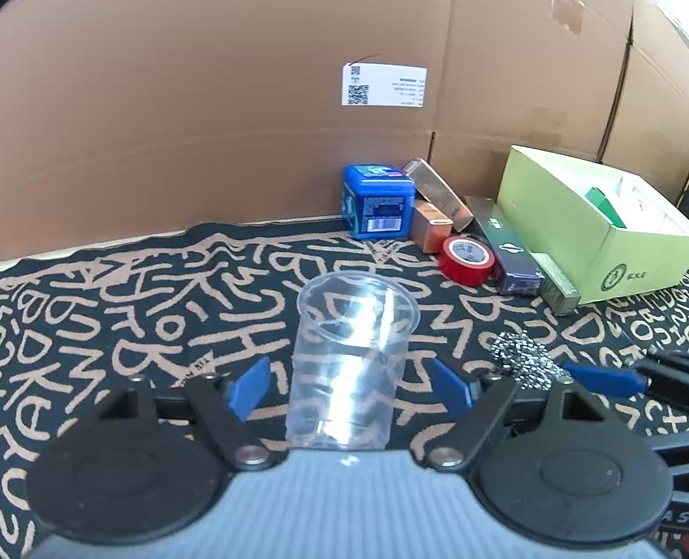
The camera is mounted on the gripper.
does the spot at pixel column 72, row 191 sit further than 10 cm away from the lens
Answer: Yes.
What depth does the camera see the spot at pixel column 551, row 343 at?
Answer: 21.5 cm.
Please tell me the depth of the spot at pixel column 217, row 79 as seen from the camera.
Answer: 21.9 cm.
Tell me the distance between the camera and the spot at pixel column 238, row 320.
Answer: 21.3 cm.
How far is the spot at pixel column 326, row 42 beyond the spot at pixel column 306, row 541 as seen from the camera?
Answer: 18.2 cm.
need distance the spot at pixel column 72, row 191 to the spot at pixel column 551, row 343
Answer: 43.8 cm.
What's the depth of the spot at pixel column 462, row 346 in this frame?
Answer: 21.0 cm.
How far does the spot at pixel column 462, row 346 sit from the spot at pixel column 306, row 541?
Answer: 19.0 cm.
